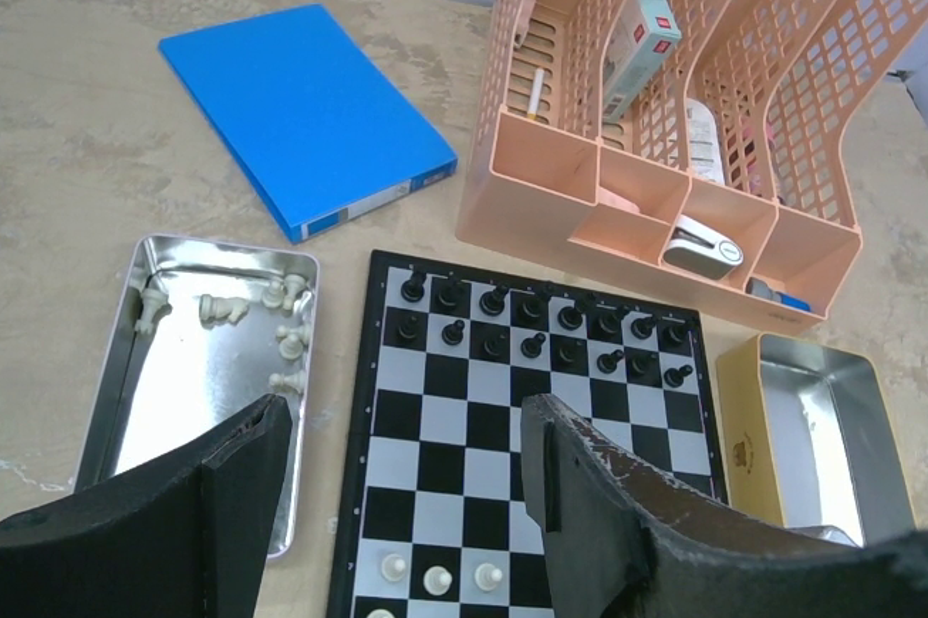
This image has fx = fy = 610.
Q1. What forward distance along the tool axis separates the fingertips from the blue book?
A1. 35 centimeters or so.

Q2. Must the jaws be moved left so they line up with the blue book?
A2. Yes

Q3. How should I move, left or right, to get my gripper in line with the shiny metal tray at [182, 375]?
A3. Easy: left.

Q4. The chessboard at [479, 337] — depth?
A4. Estimated at 45 centimeters.

